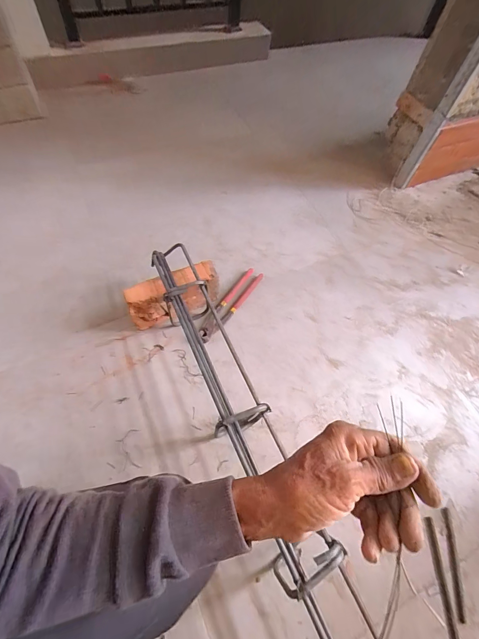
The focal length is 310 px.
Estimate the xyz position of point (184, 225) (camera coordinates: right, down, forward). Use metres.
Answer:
(-0.149, -0.254, 0.823)

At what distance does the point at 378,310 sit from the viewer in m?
0.745

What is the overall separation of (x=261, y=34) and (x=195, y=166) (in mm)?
770

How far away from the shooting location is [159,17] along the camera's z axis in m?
1.077

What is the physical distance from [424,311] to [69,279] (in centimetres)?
84.0

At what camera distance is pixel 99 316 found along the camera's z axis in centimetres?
68.5

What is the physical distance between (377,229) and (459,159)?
0.371 meters

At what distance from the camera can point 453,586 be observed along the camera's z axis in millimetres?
496

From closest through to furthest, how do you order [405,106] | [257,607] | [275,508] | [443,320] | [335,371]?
[275,508] < [257,607] < [335,371] < [443,320] < [405,106]

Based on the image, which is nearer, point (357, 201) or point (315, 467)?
point (315, 467)

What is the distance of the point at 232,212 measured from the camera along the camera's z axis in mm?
888

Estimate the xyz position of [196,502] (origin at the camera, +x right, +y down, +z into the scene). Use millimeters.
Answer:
(-35, 145, 255)

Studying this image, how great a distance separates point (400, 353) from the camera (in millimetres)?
693

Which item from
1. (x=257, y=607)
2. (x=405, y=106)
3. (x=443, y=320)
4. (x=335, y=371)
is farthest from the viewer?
(x=405, y=106)

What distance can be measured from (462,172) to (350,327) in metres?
0.730

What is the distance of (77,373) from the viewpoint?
2.004ft

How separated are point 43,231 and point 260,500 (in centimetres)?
87.7

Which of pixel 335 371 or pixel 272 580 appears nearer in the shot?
pixel 272 580

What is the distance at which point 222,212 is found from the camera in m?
0.883

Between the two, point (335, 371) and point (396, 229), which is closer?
point (335, 371)

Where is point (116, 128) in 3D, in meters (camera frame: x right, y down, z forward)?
(-0.457, -0.706, 1.107)

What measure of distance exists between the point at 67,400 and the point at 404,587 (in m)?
0.635

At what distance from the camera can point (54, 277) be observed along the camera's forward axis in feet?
2.384
